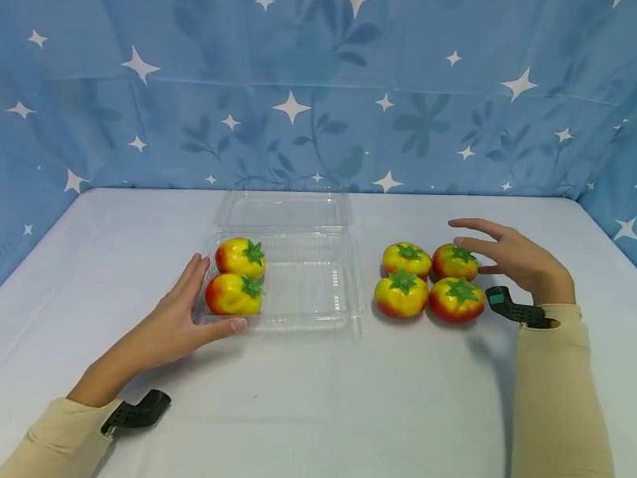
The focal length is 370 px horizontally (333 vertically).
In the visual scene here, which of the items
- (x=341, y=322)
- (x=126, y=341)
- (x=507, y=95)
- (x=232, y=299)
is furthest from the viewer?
(x=507, y=95)

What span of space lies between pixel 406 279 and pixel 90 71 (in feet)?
1.922

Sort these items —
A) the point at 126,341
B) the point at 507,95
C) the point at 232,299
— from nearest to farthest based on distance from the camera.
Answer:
the point at 126,341 → the point at 232,299 → the point at 507,95

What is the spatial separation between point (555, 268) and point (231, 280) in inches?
15.43

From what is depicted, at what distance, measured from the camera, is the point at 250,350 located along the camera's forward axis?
0.492m

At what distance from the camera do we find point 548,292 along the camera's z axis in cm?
41.3

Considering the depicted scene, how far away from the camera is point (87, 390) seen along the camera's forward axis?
37.9 cm

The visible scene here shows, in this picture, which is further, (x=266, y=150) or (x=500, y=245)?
(x=266, y=150)

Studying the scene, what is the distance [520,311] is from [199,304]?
41.3cm

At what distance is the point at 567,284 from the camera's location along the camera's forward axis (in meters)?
0.401

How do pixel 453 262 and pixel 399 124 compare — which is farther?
pixel 399 124

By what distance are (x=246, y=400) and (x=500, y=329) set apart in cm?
35.2

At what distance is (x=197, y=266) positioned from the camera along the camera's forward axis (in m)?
0.511

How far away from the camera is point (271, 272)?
595 millimetres

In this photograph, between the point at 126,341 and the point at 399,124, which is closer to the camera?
the point at 126,341

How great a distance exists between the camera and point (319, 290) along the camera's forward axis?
1.857ft

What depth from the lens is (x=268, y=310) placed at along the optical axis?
1.791 ft

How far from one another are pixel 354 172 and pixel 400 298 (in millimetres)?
329

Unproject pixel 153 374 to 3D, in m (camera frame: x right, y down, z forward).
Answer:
(-0.196, 0.181, 0.467)

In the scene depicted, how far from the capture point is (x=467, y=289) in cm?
49.3

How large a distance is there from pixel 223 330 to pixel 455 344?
0.303 meters

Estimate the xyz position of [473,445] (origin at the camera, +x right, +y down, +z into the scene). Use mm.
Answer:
(169, 248, 400)

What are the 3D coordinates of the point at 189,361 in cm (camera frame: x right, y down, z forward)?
(-15.9, 16.9, 47.9)
